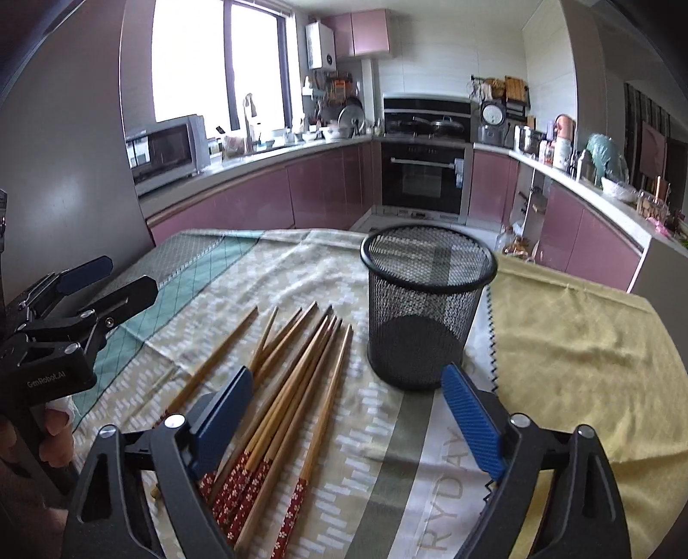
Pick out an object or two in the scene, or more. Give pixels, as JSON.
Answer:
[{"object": "black wire-mesh cup", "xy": [424, 310]}]

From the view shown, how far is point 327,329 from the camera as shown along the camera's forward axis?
9.65 inches

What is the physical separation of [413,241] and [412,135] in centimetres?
241.4

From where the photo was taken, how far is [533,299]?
0.26 metres

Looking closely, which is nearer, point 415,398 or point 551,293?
point 415,398

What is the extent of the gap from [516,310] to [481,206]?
2.29m

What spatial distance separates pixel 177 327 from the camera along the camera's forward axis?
260 millimetres

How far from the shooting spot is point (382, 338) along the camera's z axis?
0.18 m

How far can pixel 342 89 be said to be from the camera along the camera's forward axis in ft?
7.05

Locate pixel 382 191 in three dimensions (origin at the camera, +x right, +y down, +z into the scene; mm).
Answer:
(357, -1027, 2377)

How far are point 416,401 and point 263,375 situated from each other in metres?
0.12

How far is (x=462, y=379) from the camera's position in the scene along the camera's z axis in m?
0.10

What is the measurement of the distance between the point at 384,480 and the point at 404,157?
96.46 inches

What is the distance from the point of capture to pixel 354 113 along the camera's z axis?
193.8 centimetres

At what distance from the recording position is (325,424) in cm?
17.0

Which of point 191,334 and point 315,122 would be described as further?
point 315,122

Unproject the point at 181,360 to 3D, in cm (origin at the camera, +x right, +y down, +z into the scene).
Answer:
(-16.1, 6.1, 21.9)

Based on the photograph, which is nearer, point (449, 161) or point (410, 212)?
point (449, 161)
